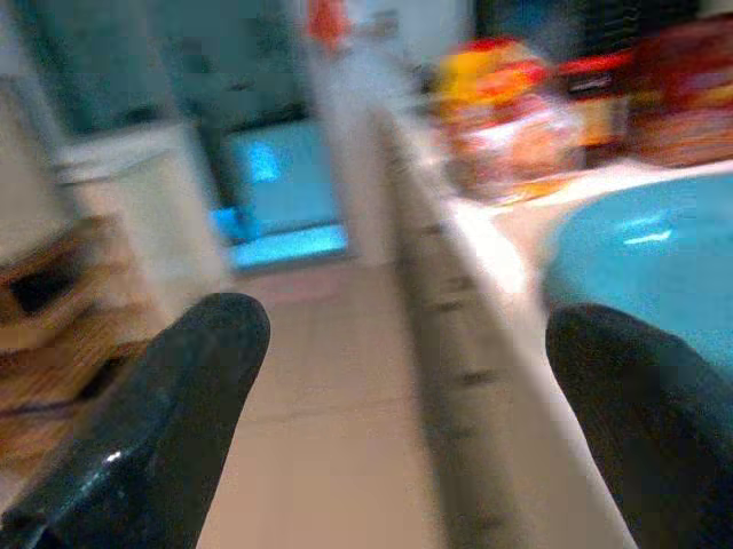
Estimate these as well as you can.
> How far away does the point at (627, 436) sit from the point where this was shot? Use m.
0.074 meters
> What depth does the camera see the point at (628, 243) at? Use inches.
11.7 inches
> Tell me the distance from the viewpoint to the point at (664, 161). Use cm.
44.0 centimeters
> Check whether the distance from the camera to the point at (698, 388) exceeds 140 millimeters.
nope
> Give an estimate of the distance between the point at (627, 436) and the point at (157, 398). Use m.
0.071 meters
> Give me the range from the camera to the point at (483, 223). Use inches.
16.2 inches
